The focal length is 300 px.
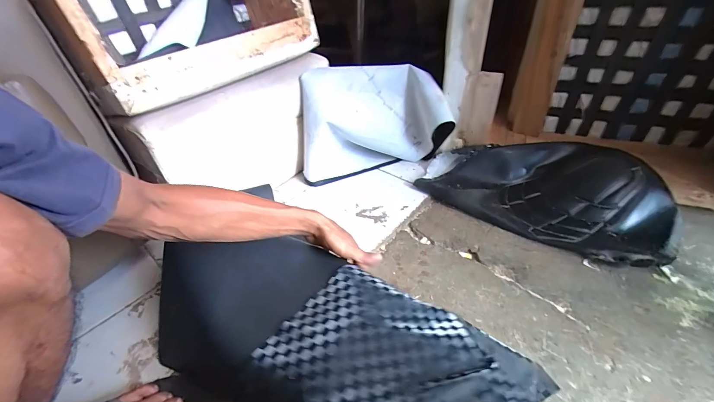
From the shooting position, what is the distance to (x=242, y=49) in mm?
667

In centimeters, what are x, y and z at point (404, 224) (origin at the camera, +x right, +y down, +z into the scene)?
(11.7, 5.7, 74.9)

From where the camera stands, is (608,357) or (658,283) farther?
(658,283)

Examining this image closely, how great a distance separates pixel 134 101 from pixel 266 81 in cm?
28.6

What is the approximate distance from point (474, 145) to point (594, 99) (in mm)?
368

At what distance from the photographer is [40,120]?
0.24 metres

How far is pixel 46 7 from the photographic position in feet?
1.56

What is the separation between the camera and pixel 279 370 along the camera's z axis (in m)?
0.37

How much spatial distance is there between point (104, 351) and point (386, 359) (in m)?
0.53

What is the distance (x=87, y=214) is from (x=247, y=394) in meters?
0.28

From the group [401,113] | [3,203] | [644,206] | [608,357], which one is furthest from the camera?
[401,113]

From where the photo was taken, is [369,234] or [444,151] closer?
[369,234]

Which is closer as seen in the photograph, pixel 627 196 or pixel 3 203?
pixel 3 203

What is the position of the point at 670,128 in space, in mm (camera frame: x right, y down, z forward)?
(852, -196, 823)

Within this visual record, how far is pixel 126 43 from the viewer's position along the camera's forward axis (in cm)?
69.4

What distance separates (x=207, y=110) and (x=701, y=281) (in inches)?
40.12

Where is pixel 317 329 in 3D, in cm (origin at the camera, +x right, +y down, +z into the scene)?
(-5.2, 17.1, 40.4)

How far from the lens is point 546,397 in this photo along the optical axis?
43.6cm

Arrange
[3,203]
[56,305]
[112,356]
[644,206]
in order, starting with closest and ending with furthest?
1. [3,203]
2. [56,305]
3. [112,356]
4. [644,206]

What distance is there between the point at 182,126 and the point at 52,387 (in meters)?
0.48

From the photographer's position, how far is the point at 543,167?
0.80m

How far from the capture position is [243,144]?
77.7 cm

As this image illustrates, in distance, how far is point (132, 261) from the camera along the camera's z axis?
0.71m
